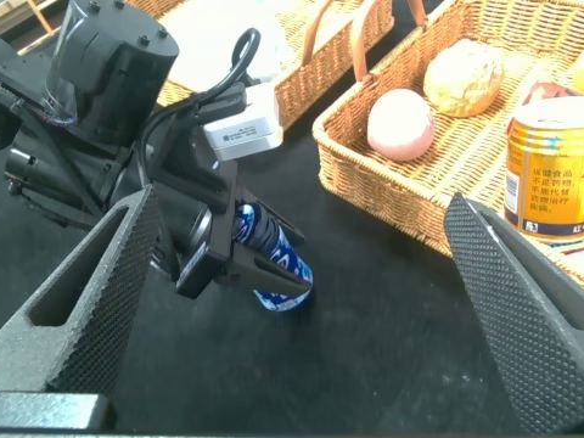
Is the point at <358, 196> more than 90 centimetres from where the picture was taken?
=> No.
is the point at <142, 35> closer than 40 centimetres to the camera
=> Yes.
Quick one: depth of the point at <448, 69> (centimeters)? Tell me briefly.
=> The distance from the camera to the point at <448, 69> is 40.7 centimetres.
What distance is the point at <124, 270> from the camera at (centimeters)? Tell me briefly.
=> Along the camera's viewing axis, the point at <124, 270> is 9.8 centimetres out.
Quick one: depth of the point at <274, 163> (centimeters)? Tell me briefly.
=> Measured from the camera, the point at <274, 163> is 44.6 centimetres away.
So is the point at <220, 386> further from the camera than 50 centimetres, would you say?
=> No.
